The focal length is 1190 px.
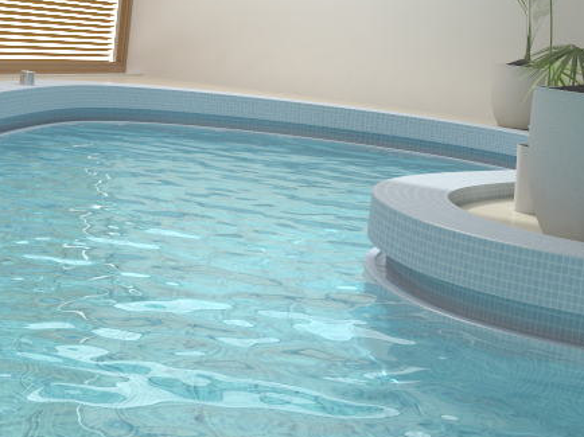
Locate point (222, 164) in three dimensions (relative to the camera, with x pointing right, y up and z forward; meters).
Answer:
(-0.50, 0.39, 8.58)

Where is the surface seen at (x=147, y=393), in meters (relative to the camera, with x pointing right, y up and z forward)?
(-0.39, -0.47, 3.30)

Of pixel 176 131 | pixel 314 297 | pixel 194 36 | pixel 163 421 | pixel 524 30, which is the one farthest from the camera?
pixel 194 36

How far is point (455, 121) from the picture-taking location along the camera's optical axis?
1100cm

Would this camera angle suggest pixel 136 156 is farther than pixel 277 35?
No

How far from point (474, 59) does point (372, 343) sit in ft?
31.5

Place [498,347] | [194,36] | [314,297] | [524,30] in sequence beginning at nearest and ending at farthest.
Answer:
[498,347], [314,297], [524,30], [194,36]

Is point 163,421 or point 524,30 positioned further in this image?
point 524,30

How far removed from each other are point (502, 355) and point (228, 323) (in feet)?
3.10

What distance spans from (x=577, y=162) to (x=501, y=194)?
1646 mm

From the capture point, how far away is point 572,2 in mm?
12873

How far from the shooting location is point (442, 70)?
13.4m

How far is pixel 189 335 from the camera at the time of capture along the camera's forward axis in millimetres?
3933

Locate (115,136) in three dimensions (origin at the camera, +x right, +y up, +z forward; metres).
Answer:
(-1.43, 0.67, 9.65)

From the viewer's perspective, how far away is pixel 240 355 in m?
3.77

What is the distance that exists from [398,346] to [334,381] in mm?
543

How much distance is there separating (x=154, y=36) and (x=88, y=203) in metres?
8.31

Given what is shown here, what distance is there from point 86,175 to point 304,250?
2155 mm

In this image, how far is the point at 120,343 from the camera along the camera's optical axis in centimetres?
375

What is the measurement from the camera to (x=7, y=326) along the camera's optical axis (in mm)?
3810

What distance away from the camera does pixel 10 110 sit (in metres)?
8.94

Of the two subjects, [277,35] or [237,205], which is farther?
[277,35]

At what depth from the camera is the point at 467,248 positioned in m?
4.51
